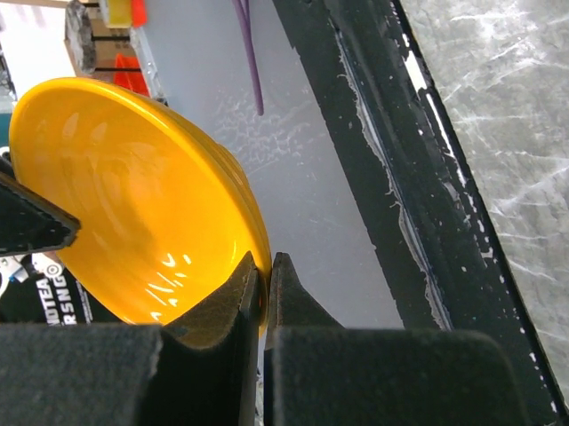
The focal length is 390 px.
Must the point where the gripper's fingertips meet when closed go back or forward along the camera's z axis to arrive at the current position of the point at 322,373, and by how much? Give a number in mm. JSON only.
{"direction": "back", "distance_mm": 119}

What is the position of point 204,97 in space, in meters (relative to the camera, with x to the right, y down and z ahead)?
(-0.128, -0.185, 0.611)

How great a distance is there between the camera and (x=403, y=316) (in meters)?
0.379

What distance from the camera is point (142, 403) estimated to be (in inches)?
1.18

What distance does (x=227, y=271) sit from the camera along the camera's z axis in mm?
176

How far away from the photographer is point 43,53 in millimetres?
2622

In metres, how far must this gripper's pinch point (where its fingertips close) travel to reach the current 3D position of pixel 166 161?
0.063

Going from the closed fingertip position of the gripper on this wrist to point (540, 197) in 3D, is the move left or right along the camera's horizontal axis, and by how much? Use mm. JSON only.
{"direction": "right", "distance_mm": 178}

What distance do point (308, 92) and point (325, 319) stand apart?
363 mm

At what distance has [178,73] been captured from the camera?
670 millimetres

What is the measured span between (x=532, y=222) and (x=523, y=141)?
2.22 inches

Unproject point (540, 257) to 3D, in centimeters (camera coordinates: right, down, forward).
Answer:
(17.8, 3.1, 26.7)

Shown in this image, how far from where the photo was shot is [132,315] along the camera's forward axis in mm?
191

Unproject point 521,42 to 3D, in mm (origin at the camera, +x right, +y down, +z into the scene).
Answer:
(152, -110, 245)

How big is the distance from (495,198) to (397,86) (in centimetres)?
12.1

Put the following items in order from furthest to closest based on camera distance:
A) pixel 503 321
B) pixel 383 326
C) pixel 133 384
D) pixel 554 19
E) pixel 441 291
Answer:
pixel 383 326 > pixel 441 291 > pixel 503 321 > pixel 554 19 > pixel 133 384

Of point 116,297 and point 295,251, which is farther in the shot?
point 295,251

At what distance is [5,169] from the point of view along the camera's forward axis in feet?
0.583

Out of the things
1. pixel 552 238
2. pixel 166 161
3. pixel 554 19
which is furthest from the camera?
pixel 552 238

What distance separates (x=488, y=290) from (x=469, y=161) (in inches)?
4.04

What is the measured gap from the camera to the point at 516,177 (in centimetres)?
26.7

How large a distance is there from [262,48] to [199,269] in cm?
35.3

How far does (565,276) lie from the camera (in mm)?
257

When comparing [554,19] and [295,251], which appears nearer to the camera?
[554,19]

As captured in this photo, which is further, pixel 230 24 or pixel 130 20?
pixel 130 20

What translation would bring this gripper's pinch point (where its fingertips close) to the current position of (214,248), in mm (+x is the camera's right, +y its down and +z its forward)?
(-26, -2, 28)

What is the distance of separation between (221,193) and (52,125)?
8.5 centimetres
